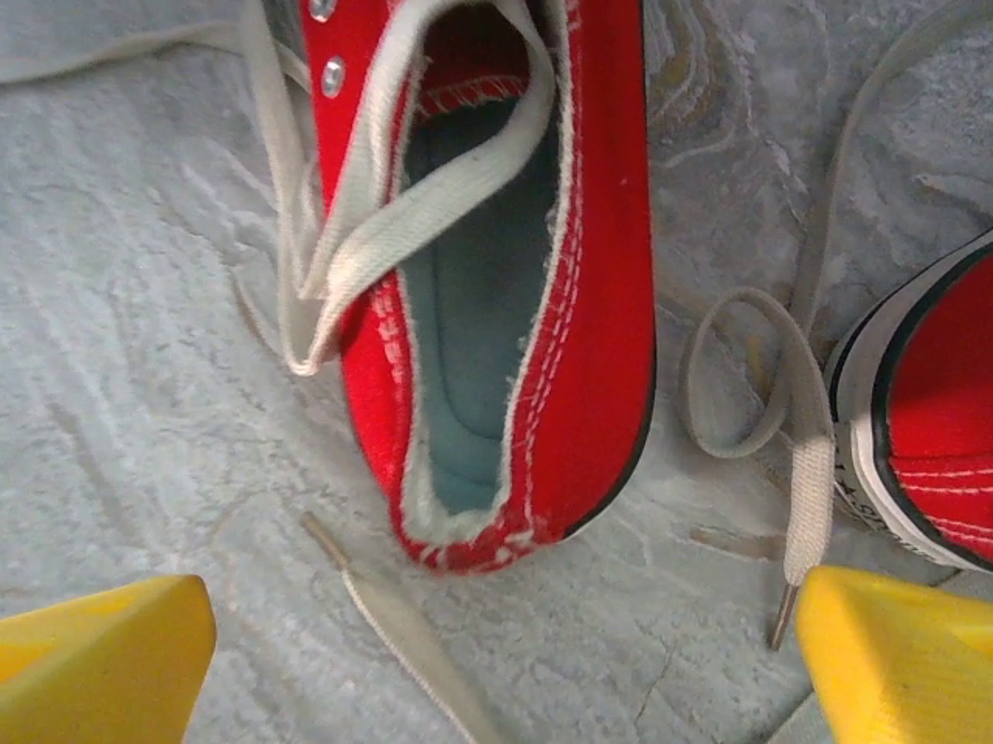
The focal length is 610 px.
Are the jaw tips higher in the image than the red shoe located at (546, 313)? No.
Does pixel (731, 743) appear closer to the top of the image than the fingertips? No.
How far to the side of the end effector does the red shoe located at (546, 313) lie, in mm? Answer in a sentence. Lining my fingers up with the red shoe located at (546, 313) takes a sideways move of 6 mm to the right.
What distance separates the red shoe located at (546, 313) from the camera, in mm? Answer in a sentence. The camera's distance to the red shoe located at (546, 313) comes out to 93 mm.
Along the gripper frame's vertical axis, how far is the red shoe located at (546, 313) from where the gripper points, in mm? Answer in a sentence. Seen from the wrist camera, the red shoe located at (546, 313) sits off the gripper axis vertically, at 40 mm up.
